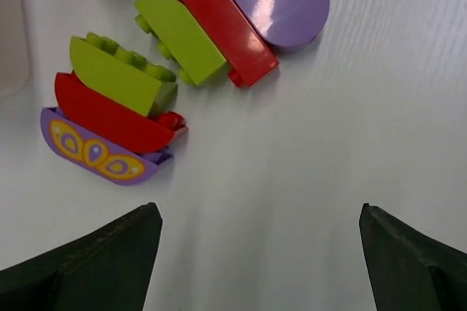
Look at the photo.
1. To hide the yellow-green curved brick at (108,68), which half of the photo should you cover, the left or right?
left
2. Which side of the yellow-green curved brick at (108,68) do I nudge, right or left, so it ends up farther from the middle of the image?
right
